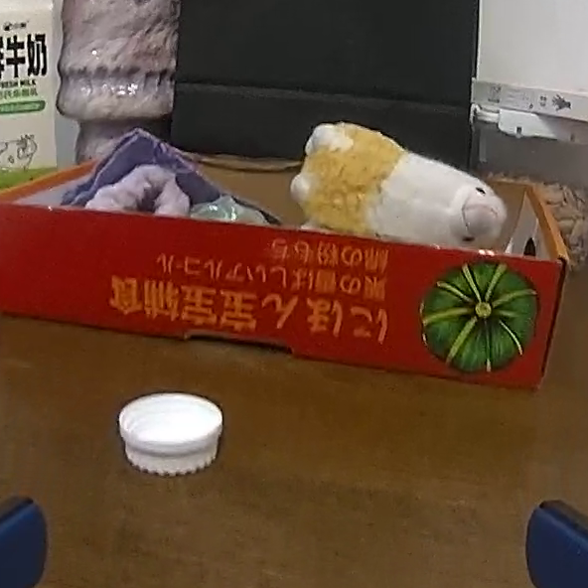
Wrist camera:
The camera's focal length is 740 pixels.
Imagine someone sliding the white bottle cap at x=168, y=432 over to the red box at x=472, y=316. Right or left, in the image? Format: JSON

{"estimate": "right"}

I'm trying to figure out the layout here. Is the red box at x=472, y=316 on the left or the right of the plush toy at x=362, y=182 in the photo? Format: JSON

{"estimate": "right"}

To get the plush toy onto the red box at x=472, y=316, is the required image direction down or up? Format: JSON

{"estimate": "down"}

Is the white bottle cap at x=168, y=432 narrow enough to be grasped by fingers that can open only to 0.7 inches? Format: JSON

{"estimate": false}

